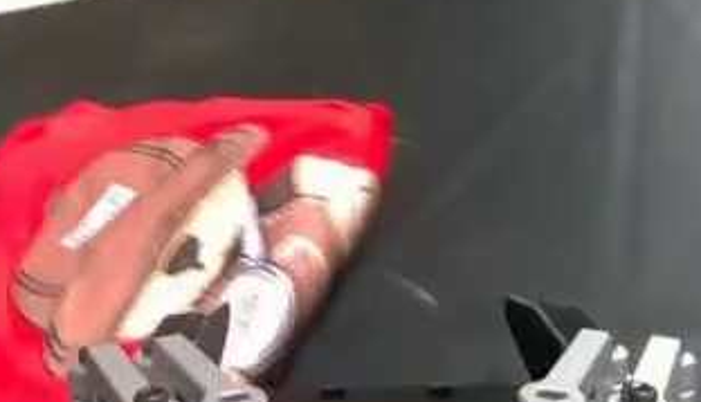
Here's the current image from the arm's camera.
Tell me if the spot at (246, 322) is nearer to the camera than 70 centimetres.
Yes.
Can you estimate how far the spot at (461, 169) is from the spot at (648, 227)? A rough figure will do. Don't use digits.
Ten centimetres.
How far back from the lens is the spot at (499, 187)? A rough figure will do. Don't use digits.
Thirty-six centimetres.
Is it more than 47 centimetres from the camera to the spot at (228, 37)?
Yes.
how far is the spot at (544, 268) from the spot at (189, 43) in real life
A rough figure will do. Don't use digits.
Forty centimetres.
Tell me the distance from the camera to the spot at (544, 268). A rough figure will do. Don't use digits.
Thirty-one centimetres.
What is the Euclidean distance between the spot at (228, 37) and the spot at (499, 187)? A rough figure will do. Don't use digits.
Thirty-two centimetres.
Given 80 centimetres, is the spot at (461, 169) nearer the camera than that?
Yes.
